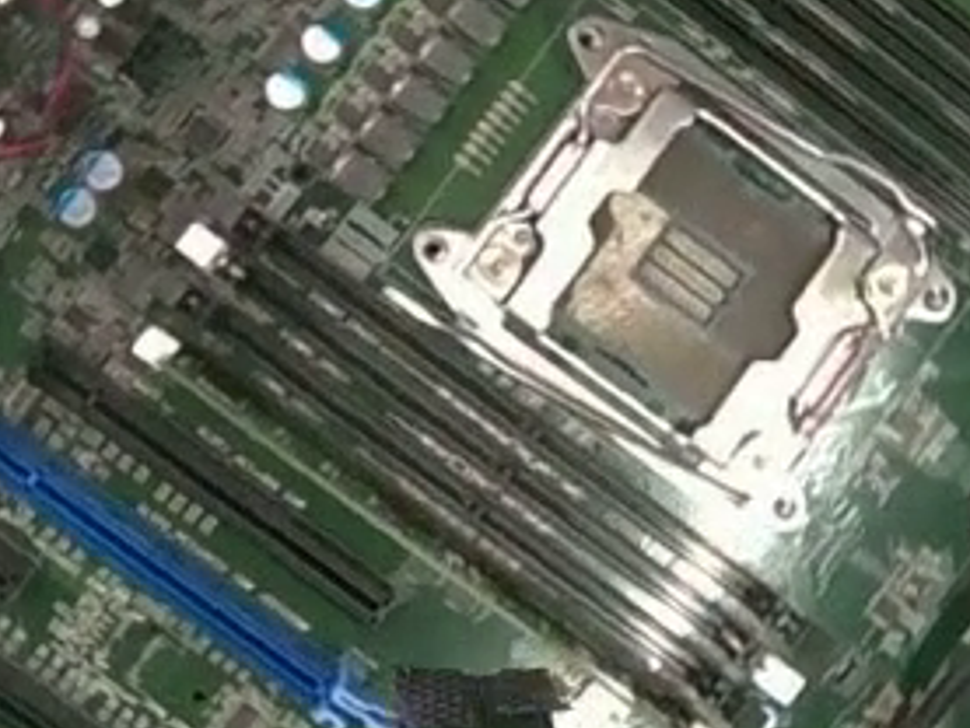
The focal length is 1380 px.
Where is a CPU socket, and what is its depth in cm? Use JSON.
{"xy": [698, 271], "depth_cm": 29.8}
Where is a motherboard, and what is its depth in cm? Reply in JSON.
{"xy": [565, 253], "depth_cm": 29.3}
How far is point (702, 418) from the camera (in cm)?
29.7
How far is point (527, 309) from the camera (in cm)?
29.1
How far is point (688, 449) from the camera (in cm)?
29.7
